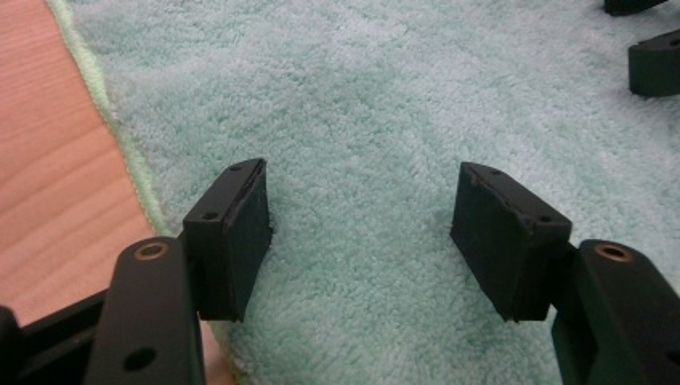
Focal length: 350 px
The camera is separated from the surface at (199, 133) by 105 mm.
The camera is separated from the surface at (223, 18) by 136 mm.
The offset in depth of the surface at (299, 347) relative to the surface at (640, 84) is -50 mm.
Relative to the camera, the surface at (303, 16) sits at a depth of 143 mm.
